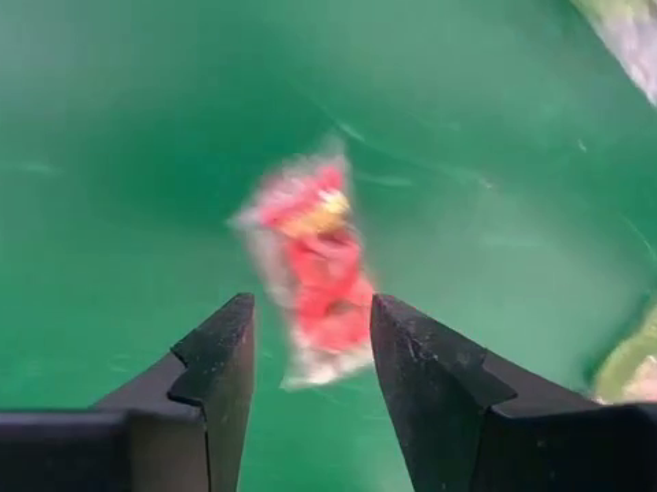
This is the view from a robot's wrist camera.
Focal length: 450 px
Q: For the log: distance between pixel (492,110) and pixel (409,182)? [cm]
A: 3 cm or so.
Q: For the log: distance between pixel (342,118) and pixel (593,317)? [cm]
A: 11 cm or so.
Q: For the log: distance between pixel (214,166) and pixel (308,364)? [cm]
A: 7 cm or so.
Q: Between pixel (342,118) and pixel (593,317), which is at greater depth?
A: Farther: pixel (593,317)
